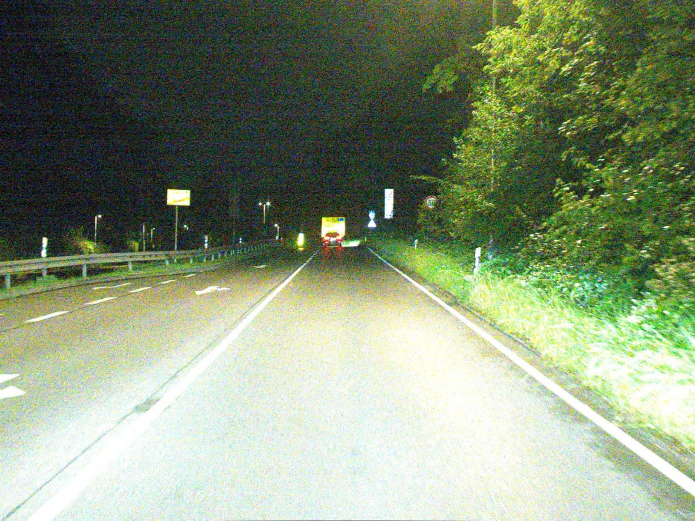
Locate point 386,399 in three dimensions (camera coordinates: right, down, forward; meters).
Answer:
(0.35, 1.22, 13.21)

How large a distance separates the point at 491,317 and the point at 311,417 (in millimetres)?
12666

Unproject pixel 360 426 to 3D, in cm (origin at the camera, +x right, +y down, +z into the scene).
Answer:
(10, 125, 1135)

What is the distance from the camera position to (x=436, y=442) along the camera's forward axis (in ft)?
34.6

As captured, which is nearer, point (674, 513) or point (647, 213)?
point (674, 513)

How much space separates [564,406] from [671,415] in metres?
1.47

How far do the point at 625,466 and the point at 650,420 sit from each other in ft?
7.37

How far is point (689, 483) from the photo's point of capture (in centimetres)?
894

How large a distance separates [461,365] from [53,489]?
8.58 m

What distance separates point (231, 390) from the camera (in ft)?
45.2

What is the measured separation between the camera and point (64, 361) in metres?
16.8

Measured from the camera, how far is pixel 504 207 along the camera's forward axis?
30270 millimetres

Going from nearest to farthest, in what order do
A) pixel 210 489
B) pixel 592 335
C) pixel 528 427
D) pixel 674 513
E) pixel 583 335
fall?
1. pixel 674 513
2. pixel 210 489
3. pixel 528 427
4. pixel 592 335
5. pixel 583 335

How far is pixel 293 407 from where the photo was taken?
12696 millimetres

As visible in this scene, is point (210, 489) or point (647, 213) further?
point (647, 213)

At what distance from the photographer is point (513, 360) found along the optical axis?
56.4 feet

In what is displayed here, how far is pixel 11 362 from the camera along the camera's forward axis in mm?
16844

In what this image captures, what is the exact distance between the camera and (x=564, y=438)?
10804 mm

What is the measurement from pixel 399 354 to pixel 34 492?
9582 millimetres

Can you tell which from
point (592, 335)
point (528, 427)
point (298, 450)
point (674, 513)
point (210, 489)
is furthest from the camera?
point (592, 335)

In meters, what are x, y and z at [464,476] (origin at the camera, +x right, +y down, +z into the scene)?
(0.72, 1.30, 9.08)

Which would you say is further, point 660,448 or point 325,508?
point 660,448

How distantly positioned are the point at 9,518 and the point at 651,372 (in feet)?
20.0
